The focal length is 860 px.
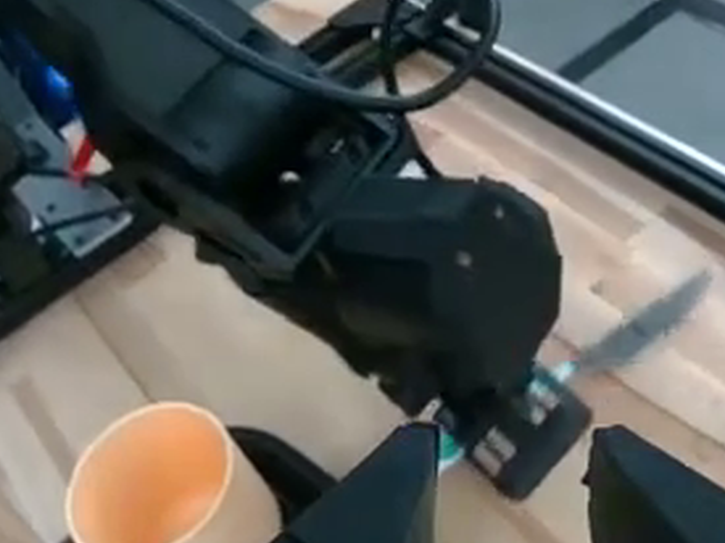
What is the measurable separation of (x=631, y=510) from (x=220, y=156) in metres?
0.235

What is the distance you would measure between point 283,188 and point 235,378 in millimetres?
271

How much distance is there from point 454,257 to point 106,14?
5.76 inches

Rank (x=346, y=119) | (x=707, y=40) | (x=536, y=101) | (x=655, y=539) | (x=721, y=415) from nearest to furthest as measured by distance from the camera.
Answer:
(x=655, y=539)
(x=346, y=119)
(x=721, y=415)
(x=536, y=101)
(x=707, y=40)

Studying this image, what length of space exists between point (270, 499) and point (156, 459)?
64 millimetres

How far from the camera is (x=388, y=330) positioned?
1.019 feet

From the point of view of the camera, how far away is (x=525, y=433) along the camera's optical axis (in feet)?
1.195

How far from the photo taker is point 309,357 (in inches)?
22.15

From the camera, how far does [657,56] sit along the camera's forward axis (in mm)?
1971

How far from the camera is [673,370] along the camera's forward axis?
483 mm

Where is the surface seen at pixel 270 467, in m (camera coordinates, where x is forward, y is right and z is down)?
(0.500, -0.053, 0.114)

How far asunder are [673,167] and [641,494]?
0.525 m

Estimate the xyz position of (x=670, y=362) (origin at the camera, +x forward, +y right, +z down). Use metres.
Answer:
(0.486, 0.181, 0.053)

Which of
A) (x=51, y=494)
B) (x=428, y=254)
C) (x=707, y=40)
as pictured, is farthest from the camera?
(x=707, y=40)

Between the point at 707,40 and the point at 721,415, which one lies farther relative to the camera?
the point at 707,40

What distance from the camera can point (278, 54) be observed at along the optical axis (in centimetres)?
32.1

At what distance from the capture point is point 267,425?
0.537 metres

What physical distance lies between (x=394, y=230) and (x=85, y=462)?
23.5cm

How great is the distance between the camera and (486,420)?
379 millimetres

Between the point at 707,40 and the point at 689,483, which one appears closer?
the point at 689,483

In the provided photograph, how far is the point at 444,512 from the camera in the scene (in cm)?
46.6

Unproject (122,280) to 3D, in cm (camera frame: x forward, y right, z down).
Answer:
(65.8, -17.6, 0.8)
